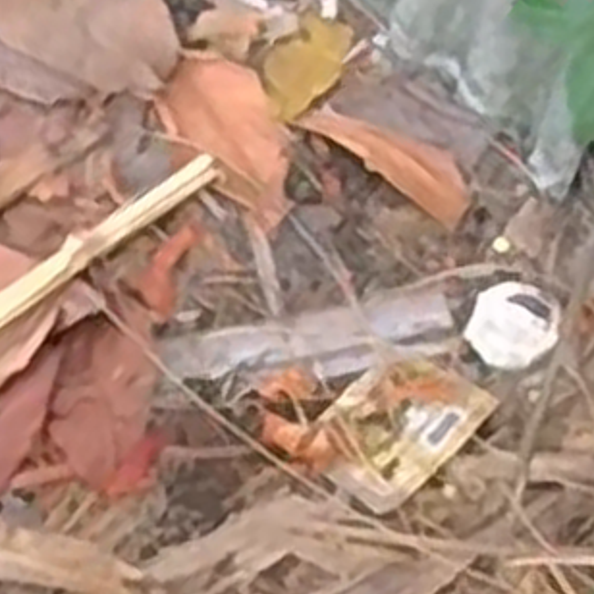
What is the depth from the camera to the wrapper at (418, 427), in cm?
89.4
